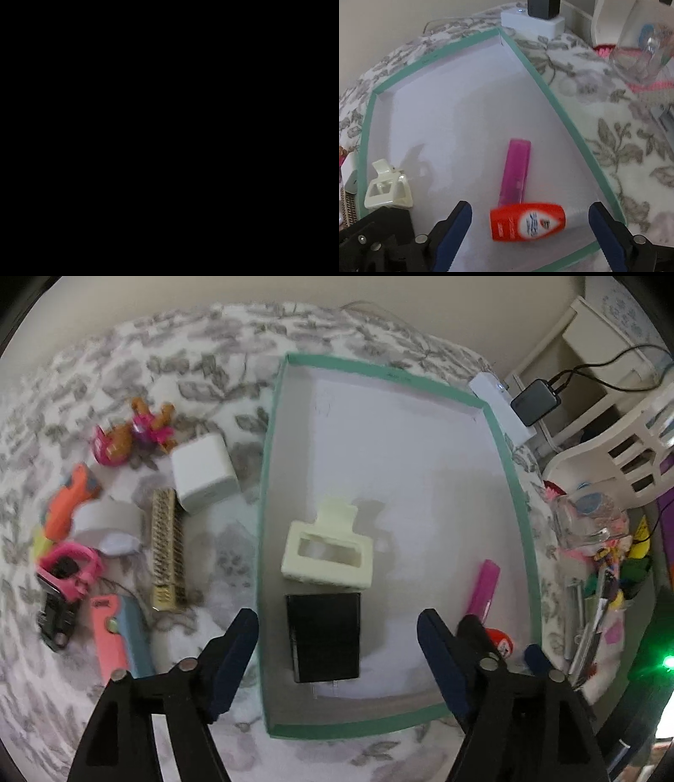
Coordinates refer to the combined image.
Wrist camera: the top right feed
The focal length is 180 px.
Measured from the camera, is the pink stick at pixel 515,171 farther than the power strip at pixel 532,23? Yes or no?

no

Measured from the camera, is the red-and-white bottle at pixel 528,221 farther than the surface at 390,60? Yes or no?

no

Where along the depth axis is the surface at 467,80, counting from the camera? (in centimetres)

22.6 cm

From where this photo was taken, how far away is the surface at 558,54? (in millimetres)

234 mm

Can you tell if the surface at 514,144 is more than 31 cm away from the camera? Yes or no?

no

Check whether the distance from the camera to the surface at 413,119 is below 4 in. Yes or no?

no

